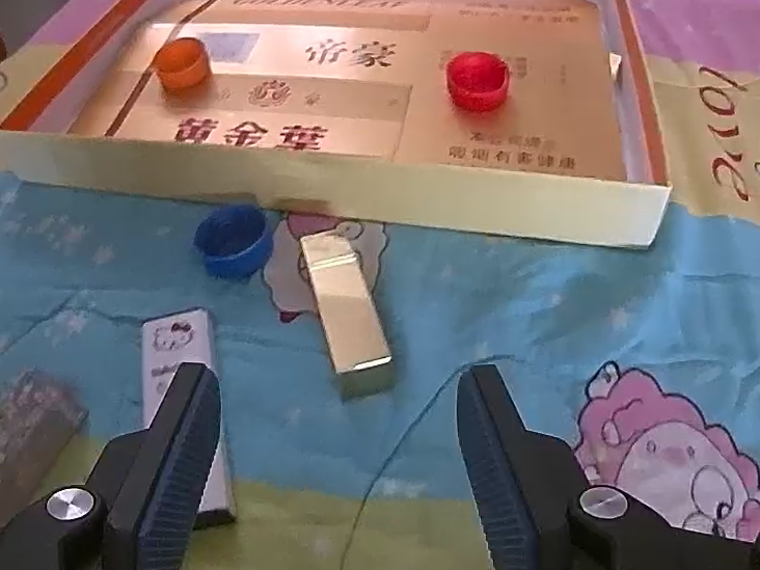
Question: which way does the cartoon-print cloth at (720, 334) need to move to get to the gold box at (348, 326)? left or right?
[A] right
[B] left
Answer: [B] left

Question: Is the red cap at (478, 80) thinner than 6 cm across?
[A] Yes
[B] No
Answer: [A] Yes

Question: In terms of the image's left and right, which way does the grey patterned box at (14, 443) go to reach the gold box at (348, 326)?
[A] left
[B] right
Answer: [B] right

